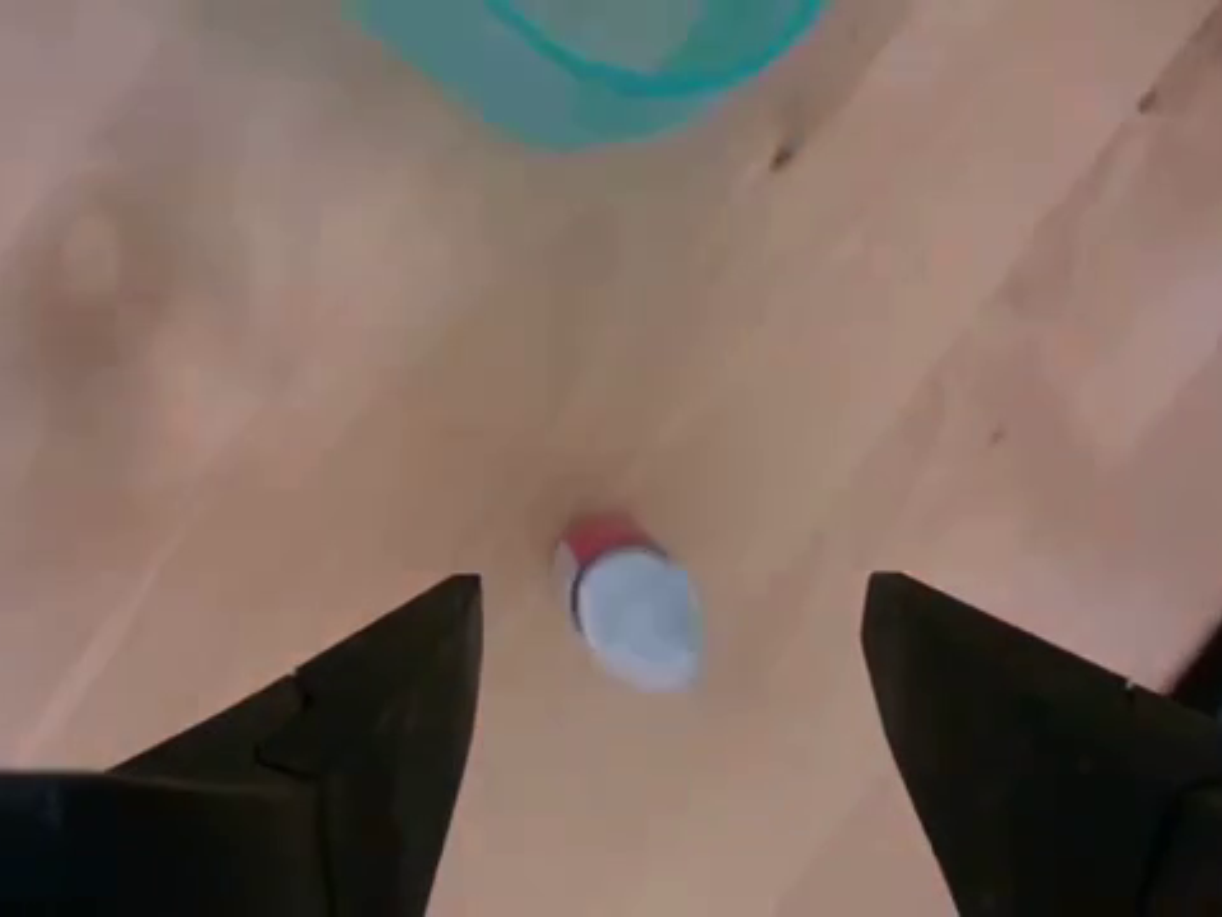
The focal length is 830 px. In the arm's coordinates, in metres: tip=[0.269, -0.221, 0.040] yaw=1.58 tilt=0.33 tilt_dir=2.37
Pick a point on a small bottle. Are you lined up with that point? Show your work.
Small bottle: pixel (635, 607)
Going straight down, the gripper lands at: (604, 572)
Offset right in the picture ≈ 0.004 m
Offset up in the picture ≈ -0.005 m
Picture right, in the arm's axes = (cos(yaw), sin(yaw)) = (cos(1.58), sin(1.58)) = (-0.009, 1.000)
Picture up, in the arm's axes = (-sin(yaw), cos(yaw)) = (-1.000, -0.009)
Move = offset right × picture right + offset up × picture up = 0.004 × (-0.009, 1.000) + (-0.005) × (-1.000, -0.009) = (0.005, 0.004) m
Target = tip + move = (0.269, -0.221) + (0.005, 0.004) = (0.274, -0.217) m
Length of the move = √(0.005² + 0.004²) = 0.006 m
Lined up (within 0.02 m)? 0.006 < 0.02, so yes
